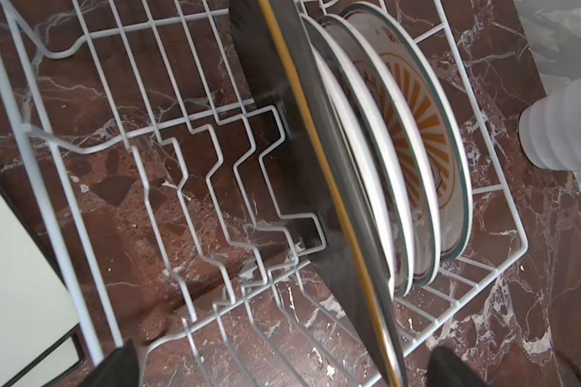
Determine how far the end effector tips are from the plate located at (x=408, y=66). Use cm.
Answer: About 16.9 cm straight-line.
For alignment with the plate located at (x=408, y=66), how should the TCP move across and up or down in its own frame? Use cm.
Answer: Shift 7.5 cm to the right and 4.3 cm up.
